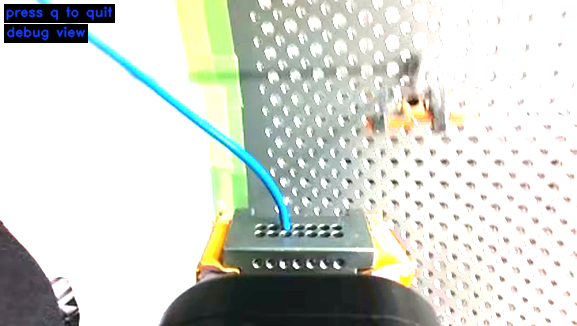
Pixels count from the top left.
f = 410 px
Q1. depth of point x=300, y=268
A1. 10.9 cm

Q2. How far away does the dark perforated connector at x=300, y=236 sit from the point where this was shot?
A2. 11.5 cm

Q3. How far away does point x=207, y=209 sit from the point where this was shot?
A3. 43.5 cm

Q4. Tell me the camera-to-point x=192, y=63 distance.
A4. 37.4 cm

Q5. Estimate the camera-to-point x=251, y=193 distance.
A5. 40.8 cm

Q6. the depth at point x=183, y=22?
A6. 36.1 cm

